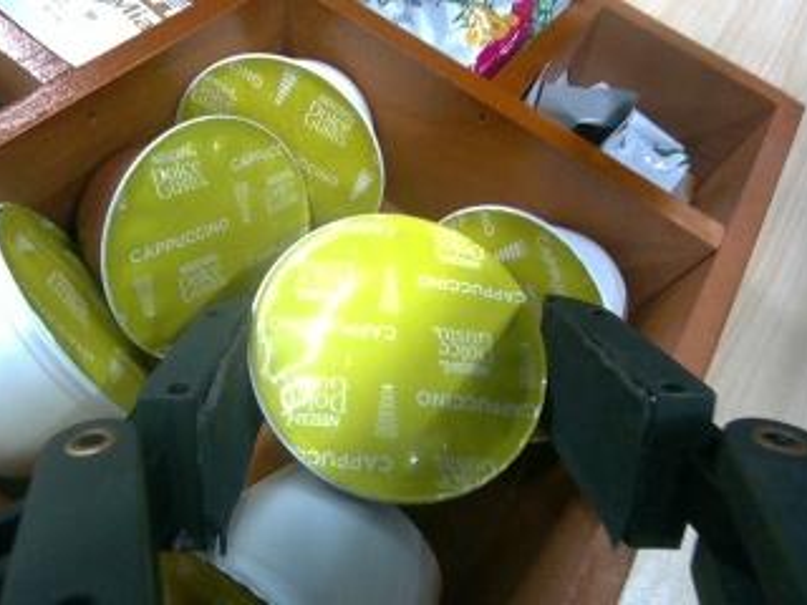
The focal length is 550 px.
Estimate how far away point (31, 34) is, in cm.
11.6
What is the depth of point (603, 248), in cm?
13.0
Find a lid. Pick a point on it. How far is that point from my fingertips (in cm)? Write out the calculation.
Where the fingertips would meet: at (394, 339), depth: about 11.4 cm
Lid: at (397, 349), depth: about 8.4 cm
Ahead = object depth - fingertip depth = 8.4 - 11.4 = -3.0 cm
Right of the fingertips: about -0.2 cm
Down from the fingertips: about 0.0 cm
Distance = sqrt(ahead^2 + right^2 + down^2) = sqrt((-3.0)^2 + (-0.2)^2 + 0.0^2) = 3.0 cm
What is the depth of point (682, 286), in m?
0.12
